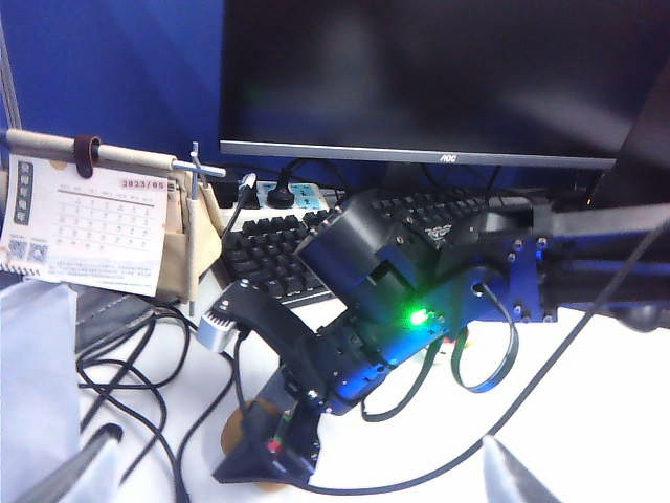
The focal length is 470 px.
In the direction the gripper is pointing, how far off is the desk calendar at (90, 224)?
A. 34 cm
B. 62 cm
A. 34 cm
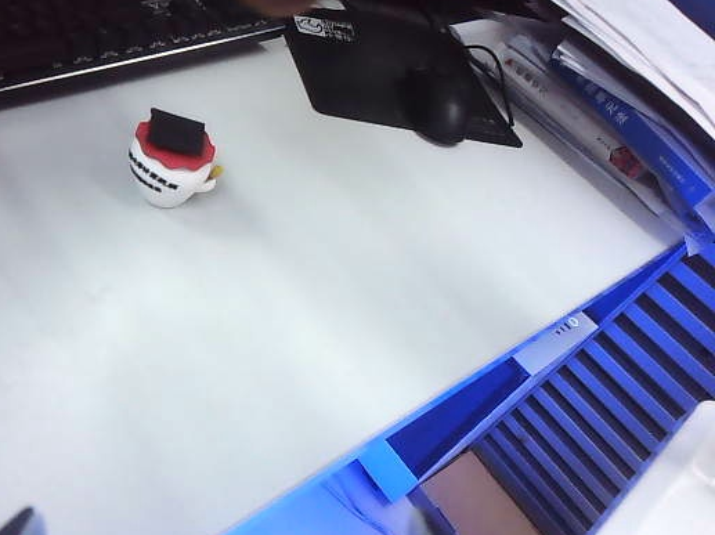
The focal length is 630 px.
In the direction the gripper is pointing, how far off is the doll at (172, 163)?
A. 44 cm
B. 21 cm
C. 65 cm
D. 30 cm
D. 30 cm
